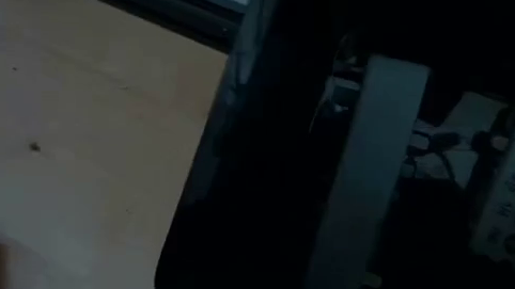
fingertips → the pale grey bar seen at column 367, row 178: 3.1 cm
